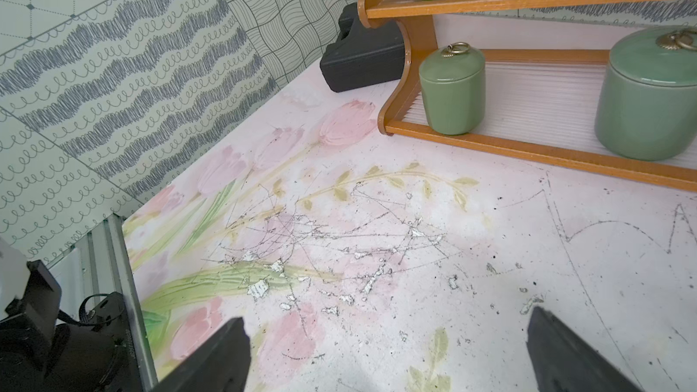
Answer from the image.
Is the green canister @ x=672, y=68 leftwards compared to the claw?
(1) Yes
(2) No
2

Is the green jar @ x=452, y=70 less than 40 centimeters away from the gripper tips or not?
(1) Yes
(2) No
1

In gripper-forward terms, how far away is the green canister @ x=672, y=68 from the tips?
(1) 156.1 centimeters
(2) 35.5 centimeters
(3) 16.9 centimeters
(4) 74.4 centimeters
3

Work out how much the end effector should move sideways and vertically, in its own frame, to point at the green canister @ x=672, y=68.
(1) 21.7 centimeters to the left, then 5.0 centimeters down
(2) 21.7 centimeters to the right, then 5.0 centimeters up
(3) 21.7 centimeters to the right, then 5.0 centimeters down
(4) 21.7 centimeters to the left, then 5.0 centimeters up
2

